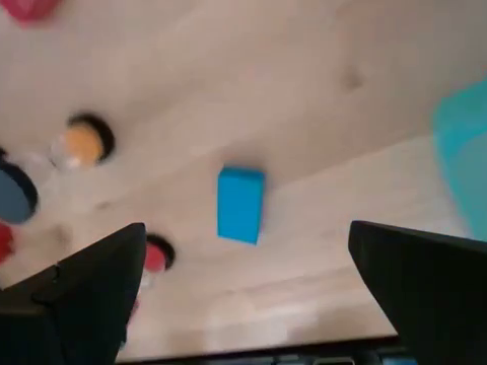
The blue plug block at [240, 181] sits 0.25 m from the camera.
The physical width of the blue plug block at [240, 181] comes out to 0.04 m.
